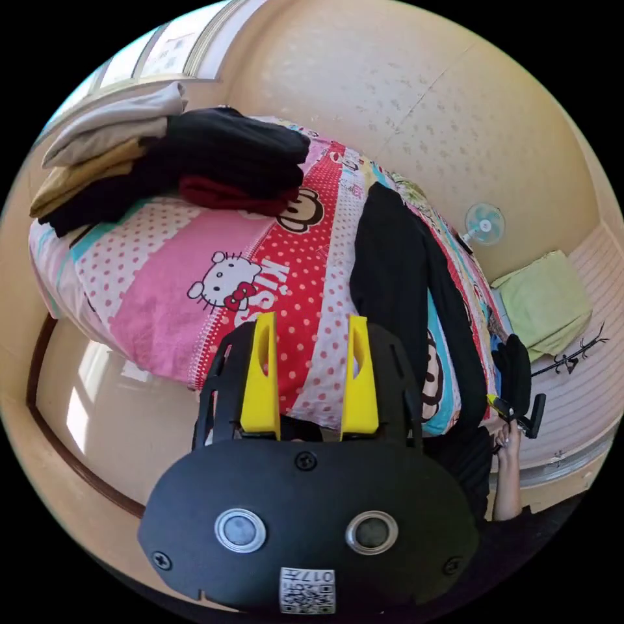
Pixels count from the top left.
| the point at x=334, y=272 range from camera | 35.8 centimeters |
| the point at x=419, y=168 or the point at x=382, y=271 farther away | the point at x=419, y=168 |
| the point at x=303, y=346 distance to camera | 26.2 centimeters |
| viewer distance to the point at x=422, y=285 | 50.9 centimeters |
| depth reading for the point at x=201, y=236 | 26.9 centimeters |
